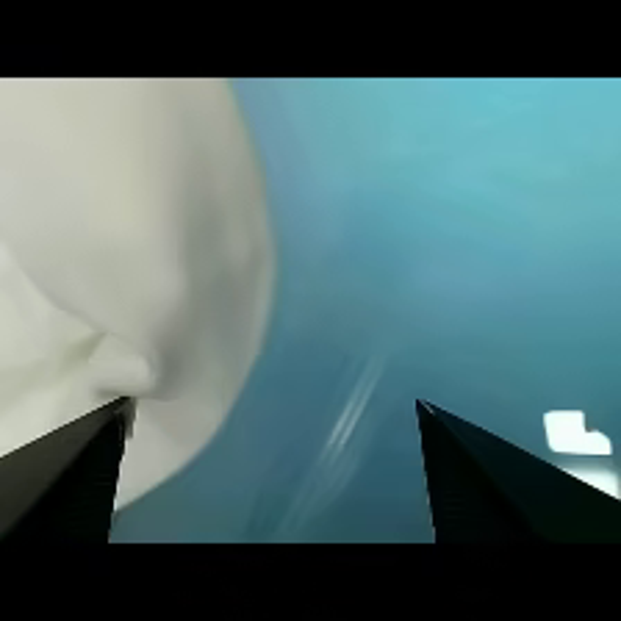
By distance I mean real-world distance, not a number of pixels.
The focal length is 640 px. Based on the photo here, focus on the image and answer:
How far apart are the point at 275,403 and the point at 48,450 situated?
4.33 inches

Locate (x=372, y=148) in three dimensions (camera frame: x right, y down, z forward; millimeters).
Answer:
(25, -48, 154)

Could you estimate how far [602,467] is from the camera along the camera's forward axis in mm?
162

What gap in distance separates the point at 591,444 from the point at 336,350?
69 mm

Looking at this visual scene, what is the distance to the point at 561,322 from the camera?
5.96 inches

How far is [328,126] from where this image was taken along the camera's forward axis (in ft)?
0.513

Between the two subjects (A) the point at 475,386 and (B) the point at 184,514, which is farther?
(B) the point at 184,514

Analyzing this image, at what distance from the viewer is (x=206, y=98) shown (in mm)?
166

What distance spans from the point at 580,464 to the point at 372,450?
0.056 metres

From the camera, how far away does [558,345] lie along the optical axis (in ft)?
0.504

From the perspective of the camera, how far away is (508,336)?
158 millimetres

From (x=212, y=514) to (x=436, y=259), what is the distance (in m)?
0.124

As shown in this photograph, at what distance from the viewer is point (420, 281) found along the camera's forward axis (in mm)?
162

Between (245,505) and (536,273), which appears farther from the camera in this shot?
(245,505)

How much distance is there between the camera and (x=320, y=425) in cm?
19.5

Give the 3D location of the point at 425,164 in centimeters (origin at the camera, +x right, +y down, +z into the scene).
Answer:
(3.7, -4.3, 15.0)

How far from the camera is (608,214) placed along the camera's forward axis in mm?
138

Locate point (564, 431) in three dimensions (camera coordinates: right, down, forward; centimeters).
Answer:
(7.5, 2.2, 16.2)

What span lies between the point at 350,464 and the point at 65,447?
0.388 ft

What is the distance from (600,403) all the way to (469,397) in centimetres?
3.1
